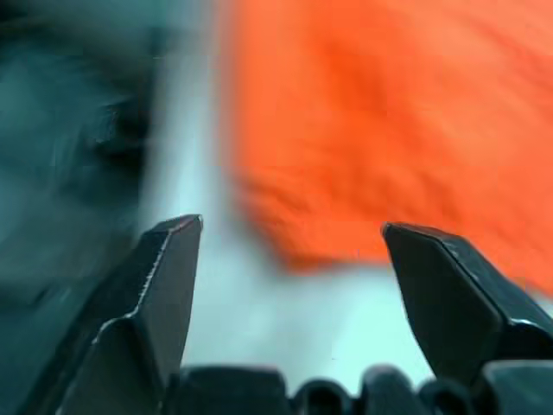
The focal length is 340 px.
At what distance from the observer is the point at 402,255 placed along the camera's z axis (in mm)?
92

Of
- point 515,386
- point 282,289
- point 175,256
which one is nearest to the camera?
point 515,386

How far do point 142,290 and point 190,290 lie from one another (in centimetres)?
3.0

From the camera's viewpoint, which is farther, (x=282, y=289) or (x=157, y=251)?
(x=282, y=289)

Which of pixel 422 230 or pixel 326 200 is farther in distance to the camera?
pixel 326 200

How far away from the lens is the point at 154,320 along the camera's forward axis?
62 mm

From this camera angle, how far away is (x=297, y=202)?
0.156 m

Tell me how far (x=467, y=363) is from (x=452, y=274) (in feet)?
0.056

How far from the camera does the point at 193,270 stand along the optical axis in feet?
0.306

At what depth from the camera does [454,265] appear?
0.068m

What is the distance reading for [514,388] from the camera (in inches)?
1.98

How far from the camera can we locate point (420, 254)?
81mm

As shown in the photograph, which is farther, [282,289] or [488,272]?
[282,289]

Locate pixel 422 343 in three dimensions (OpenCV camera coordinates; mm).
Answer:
(36, 33, 81)

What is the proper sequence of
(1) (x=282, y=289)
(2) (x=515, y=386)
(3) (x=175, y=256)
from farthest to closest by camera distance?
(1) (x=282, y=289) → (3) (x=175, y=256) → (2) (x=515, y=386)

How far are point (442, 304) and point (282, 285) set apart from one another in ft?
0.288

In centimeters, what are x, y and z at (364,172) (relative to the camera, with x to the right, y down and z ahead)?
(4.7, -1.7, 17.4)

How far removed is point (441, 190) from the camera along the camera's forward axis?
0.187m

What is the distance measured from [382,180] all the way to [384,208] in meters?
0.016

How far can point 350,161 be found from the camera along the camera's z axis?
0.570 feet

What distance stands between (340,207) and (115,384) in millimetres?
125

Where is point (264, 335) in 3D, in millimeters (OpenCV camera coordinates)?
(-3, 54, 145)

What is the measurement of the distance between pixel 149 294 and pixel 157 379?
1.7cm
